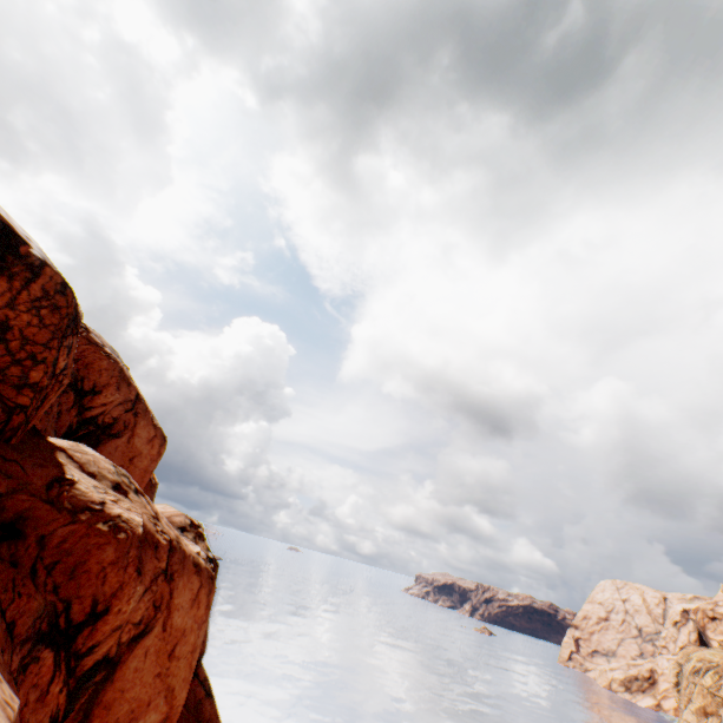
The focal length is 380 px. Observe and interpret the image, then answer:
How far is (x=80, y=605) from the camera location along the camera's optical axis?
11530 mm

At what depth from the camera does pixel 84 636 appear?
38.5ft

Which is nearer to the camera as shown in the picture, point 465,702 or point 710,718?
point 465,702

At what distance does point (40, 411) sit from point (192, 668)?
1520 centimetres

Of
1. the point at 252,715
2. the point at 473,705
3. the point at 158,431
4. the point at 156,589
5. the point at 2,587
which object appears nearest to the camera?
the point at 2,587

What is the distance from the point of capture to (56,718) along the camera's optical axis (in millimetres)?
10715

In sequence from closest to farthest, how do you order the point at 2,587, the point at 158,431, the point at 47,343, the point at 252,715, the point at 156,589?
the point at 2,587, the point at 47,343, the point at 156,589, the point at 158,431, the point at 252,715

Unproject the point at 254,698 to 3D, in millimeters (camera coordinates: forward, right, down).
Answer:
(41333, -11566, 36543)

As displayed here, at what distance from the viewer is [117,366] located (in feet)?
83.8

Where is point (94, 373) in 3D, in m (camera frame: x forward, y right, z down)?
(23.89, -16.65, 0.74)

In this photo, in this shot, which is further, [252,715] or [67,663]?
[252,715]

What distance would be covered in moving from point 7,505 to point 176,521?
945 inches

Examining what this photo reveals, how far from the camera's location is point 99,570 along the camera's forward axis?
1195 centimetres

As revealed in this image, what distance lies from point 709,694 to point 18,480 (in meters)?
117

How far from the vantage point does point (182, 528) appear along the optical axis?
105 ft

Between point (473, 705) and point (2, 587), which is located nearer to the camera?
point (2, 587)

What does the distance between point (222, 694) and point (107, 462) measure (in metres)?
38.6

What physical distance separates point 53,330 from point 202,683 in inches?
1056

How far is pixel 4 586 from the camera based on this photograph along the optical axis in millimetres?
9674

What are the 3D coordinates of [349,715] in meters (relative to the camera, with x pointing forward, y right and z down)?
(43.27, -1.28, 40.27)

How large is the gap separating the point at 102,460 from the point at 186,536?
18213 millimetres

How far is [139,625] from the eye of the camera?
14.7m

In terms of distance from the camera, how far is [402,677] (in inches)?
2435
